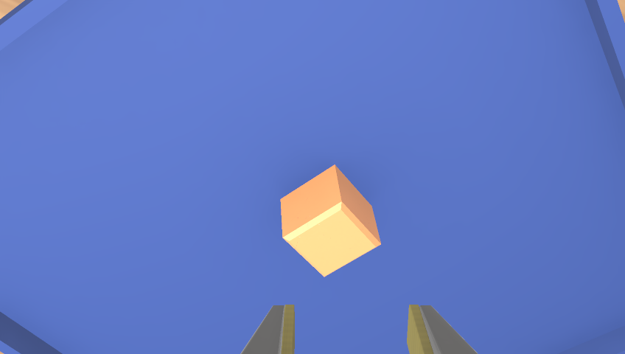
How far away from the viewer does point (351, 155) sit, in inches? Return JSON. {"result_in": 7.5}
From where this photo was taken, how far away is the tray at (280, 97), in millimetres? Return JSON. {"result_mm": 177}
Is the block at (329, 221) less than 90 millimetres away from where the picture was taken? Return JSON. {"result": false}
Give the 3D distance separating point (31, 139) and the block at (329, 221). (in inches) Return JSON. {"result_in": 3.6}
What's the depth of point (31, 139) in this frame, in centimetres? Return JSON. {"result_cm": 17.8}
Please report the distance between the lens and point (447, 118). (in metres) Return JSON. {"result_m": 0.185}
